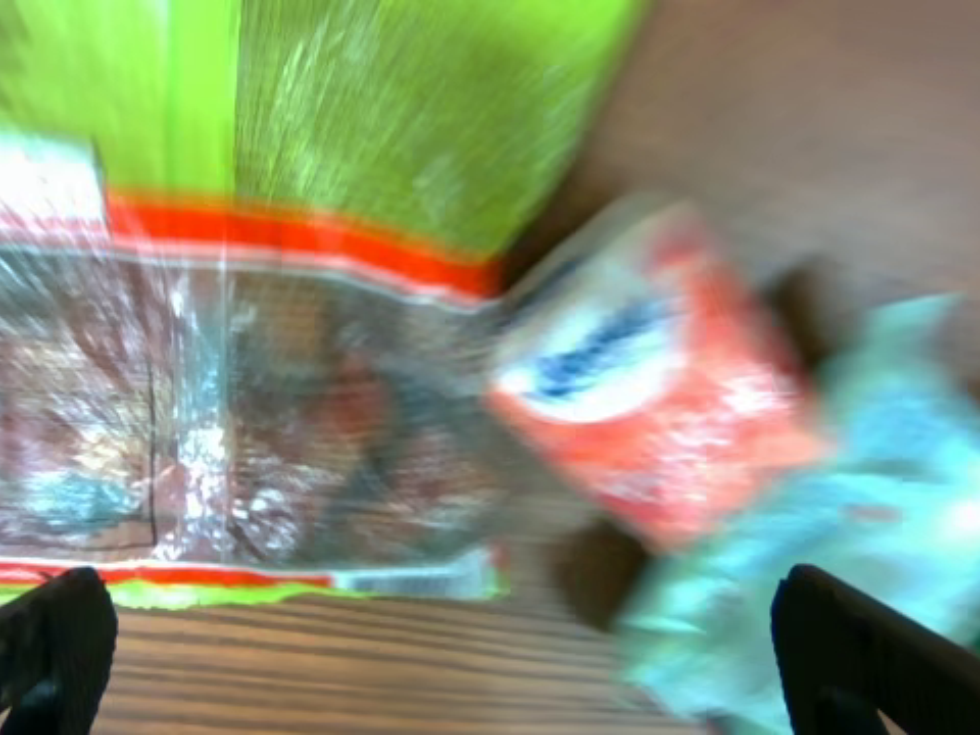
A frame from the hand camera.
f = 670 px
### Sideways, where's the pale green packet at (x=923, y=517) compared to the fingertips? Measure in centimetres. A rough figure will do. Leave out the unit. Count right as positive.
+12

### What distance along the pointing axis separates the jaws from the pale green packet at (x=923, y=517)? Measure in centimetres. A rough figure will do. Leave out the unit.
6

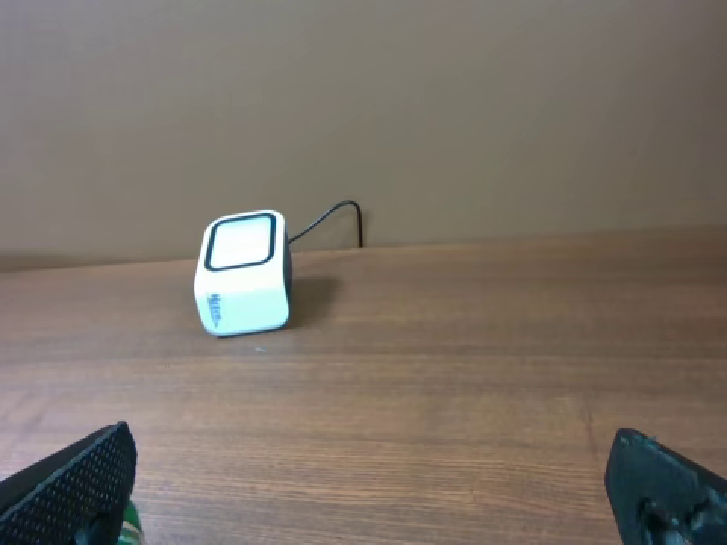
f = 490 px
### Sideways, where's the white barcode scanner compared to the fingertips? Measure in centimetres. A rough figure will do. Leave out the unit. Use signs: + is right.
-13

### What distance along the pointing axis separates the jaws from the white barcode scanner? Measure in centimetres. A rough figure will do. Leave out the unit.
36

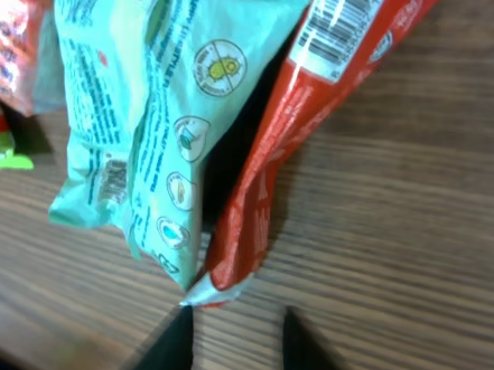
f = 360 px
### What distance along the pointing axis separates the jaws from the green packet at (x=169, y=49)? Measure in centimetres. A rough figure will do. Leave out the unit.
2

